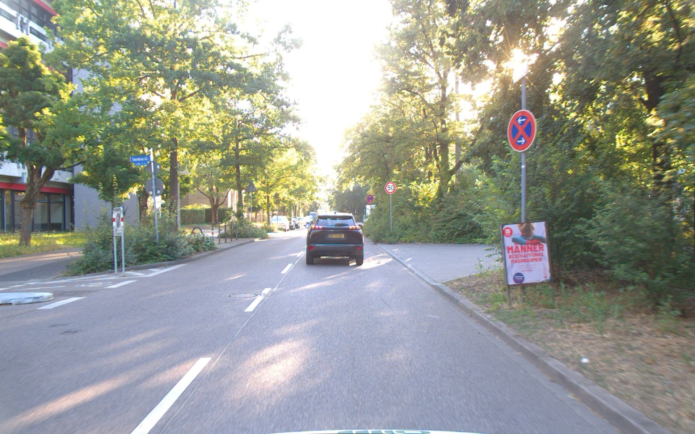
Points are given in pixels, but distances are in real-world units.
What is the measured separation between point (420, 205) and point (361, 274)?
16704 millimetres

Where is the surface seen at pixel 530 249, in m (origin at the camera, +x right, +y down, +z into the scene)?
(2.62, 0.50, 8.61)

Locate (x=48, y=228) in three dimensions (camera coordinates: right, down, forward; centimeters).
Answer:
(-2239, 108, 4295)

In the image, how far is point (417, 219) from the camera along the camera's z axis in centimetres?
3151

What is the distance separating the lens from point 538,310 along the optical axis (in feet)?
27.2

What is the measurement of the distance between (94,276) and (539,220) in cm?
1191

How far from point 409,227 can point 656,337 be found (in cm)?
2495

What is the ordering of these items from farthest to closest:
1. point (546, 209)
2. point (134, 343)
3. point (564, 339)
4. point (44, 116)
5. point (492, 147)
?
point (44, 116), point (492, 147), point (546, 209), point (134, 343), point (564, 339)

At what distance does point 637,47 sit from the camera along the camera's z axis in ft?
22.8

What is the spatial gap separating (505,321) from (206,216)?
72330 millimetres

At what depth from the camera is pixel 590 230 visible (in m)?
7.83

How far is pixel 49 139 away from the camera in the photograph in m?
23.6

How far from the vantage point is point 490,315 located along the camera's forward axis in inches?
333

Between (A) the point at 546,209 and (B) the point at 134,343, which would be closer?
(B) the point at 134,343

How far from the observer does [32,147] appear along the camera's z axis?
72.2 feet

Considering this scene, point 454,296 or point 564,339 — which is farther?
point 454,296

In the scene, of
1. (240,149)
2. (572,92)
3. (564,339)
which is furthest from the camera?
(240,149)

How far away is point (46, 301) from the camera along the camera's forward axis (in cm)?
1065

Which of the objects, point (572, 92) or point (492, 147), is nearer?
point (572, 92)

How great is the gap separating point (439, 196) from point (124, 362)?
2528cm

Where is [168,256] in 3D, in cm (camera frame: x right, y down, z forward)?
(-598, 132, 1890)

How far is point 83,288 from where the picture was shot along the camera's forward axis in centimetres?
1331

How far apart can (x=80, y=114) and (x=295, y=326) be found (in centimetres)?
1620
